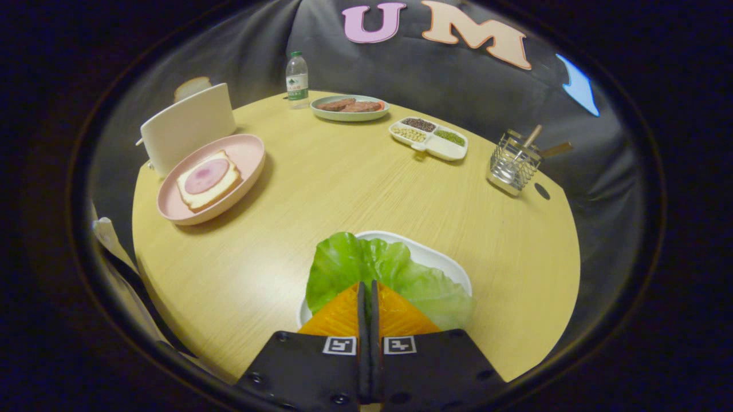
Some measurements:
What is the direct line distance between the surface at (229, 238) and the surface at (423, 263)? Around 22.2 cm.
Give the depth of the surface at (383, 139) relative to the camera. About 34.4 cm.
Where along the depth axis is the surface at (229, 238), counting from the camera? Maybe 17.4 cm.
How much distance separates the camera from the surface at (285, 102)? 50.4 cm from the camera.
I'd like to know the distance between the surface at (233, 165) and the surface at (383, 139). 27.6 cm
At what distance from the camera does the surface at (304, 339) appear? It's roughly 6.3 cm from the lens.
